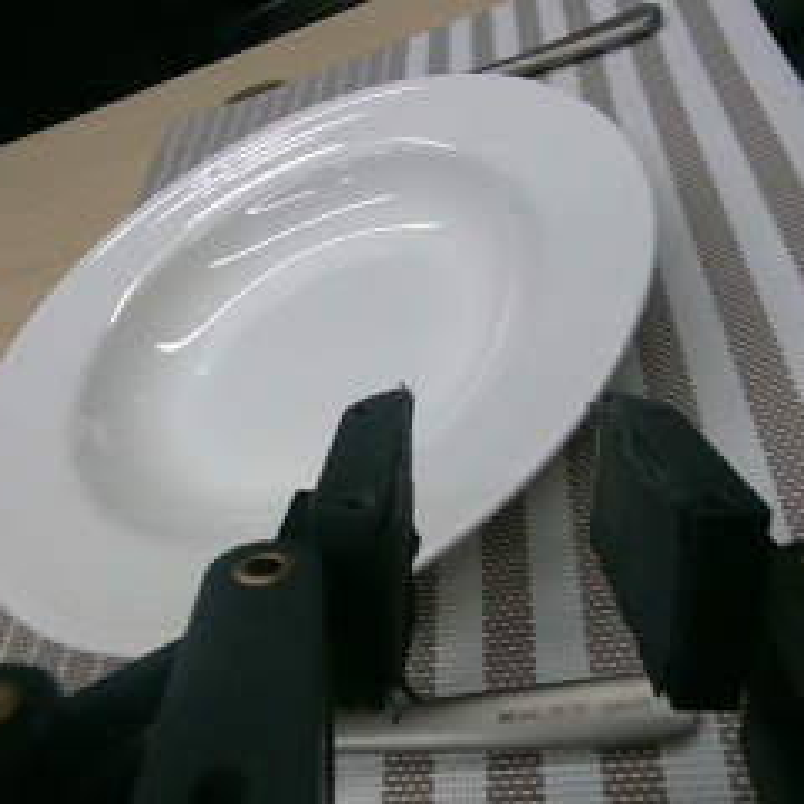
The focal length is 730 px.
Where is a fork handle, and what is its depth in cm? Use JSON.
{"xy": [520, 718], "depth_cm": 14.4}
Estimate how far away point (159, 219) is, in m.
0.276
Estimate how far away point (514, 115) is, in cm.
23.1
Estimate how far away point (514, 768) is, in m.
0.143
